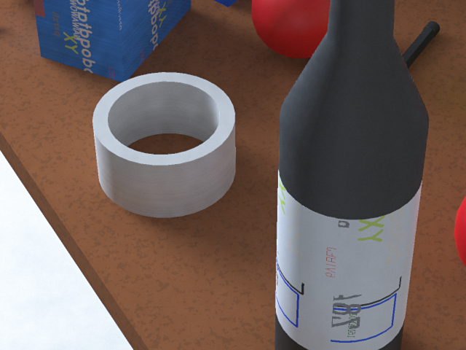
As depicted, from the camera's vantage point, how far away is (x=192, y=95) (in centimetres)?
90.2

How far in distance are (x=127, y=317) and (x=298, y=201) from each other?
19.1 cm

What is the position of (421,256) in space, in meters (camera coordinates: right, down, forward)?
(0.123, 0.053, 0.842)

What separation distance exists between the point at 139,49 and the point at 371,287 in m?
0.36

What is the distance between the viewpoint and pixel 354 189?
0.64 m

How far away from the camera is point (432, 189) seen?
88.7 cm

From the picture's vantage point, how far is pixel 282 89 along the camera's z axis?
0.97 m

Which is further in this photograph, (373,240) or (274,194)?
(274,194)

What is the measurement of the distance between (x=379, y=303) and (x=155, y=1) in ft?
1.20

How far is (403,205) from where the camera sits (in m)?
0.66

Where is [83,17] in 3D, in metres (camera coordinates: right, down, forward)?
(-0.110, -0.116, 0.948)

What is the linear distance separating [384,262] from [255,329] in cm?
14.1

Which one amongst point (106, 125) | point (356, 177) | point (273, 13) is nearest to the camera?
point (356, 177)

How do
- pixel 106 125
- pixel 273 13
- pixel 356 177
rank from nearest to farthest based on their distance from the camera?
pixel 356 177
pixel 106 125
pixel 273 13

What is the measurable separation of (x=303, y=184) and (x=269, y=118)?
0.965ft

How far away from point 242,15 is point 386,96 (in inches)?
16.89

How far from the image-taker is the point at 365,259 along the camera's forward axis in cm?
67.6

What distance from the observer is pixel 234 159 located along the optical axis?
886mm

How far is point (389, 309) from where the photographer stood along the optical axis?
715 mm

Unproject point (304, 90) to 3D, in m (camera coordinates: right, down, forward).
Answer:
(0.035, -0.041, 0.636)

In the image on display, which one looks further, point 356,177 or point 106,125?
point 106,125

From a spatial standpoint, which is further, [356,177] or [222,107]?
[222,107]

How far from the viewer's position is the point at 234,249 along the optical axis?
33.38 inches
